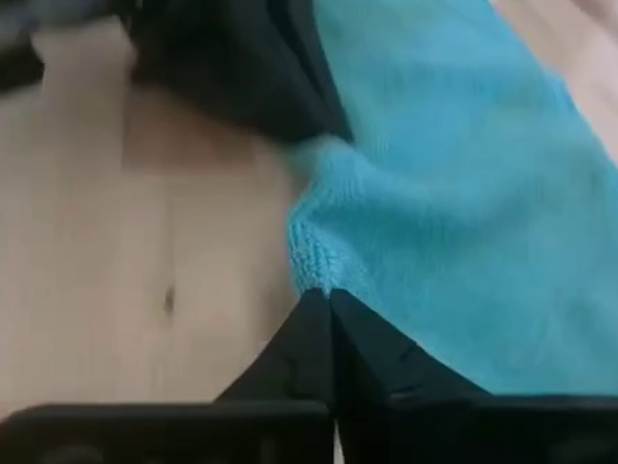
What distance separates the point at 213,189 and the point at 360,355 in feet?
0.307

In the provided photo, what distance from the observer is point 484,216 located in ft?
0.535

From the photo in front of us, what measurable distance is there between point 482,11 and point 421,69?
8.0 centimetres

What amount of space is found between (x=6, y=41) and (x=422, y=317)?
14.0 cm

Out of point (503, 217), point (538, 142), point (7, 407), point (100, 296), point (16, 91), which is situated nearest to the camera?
point (7, 407)

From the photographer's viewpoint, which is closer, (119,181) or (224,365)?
(224,365)

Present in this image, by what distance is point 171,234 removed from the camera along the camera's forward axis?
0.136 metres

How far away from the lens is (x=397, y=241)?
14.9cm

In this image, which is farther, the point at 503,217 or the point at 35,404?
the point at 503,217

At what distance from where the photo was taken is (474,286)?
14.8 centimetres

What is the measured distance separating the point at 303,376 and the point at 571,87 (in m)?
0.260

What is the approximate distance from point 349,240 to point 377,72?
9.0 cm

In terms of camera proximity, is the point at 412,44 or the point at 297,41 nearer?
the point at 297,41

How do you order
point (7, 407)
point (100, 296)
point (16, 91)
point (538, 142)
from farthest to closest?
point (538, 142) → point (16, 91) → point (100, 296) → point (7, 407)

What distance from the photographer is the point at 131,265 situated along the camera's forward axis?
0.127 meters

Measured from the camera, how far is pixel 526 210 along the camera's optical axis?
0.172 m

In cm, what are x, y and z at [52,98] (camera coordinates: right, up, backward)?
(-9.3, 4.8, -15.7)

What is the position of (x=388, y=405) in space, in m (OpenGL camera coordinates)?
(0.010, -0.023, -0.061)

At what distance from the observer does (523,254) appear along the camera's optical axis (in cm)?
16.1

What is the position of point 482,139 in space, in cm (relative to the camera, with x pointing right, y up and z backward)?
(7.1, 3.8, -19.0)

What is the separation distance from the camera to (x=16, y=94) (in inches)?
6.07

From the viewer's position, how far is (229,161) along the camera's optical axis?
160 millimetres

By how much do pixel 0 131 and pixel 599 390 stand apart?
205 mm
